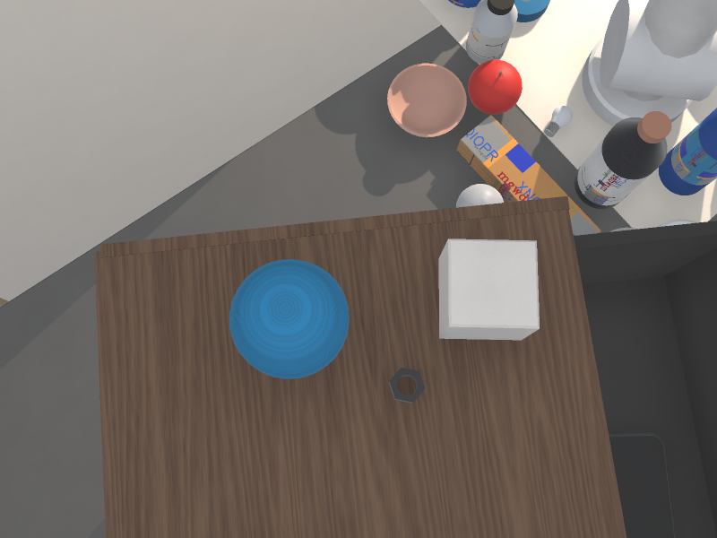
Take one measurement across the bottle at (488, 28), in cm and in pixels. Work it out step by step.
Actual size ≈ 4.7 cm
Edge pixels: (472, 24), (510, 35)
Size in pixels = √((510 − 472)² + (35 − 24)²) = 40 px
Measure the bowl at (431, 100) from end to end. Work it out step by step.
Actual size ≈ 9.7 cm
Edge pixels: (387, 100), (466, 100)
Size in pixels = 466 − 387 = 79 px
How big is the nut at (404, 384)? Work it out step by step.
Actual size ≈ 1.8 cm
Edge pixels: (389, 381), (424, 388)
Size in pixels = √((424 − 389)² + (388 − 381)²) = 36 px
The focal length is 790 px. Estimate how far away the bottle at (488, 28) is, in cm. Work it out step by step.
Depth = focal length × actual size ÷ size in pixels = 790 × 4.7 ÷ 40 = 92.8 cm
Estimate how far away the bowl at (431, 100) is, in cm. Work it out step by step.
Depth = focal length × actual size ÷ size in pixels = 790 × 9.7 ÷ 79 = 97.0 cm
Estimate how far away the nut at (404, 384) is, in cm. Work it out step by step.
Depth = focal length × actual size ÷ size in pixels = 790 × 1.8 ÷ 36 = 39.5 cm
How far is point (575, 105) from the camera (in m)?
0.999
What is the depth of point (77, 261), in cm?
94.7
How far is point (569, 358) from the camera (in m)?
0.413
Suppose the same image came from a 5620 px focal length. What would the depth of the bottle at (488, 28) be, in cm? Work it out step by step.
Depth = focal length × actual size ÷ size in pixels = 5620 × 4.7 ÷ 40 = 660.4 cm
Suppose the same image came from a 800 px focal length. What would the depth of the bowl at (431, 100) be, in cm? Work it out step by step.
Depth = focal length × actual size ÷ size in pixels = 800 × 9.7 ÷ 79 = 98.2 cm
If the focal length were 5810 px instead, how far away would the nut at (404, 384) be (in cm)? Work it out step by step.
Depth = focal length × actual size ÷ size in pixels = 5810 × 1.8 ÷ 36 = 290.5 cm
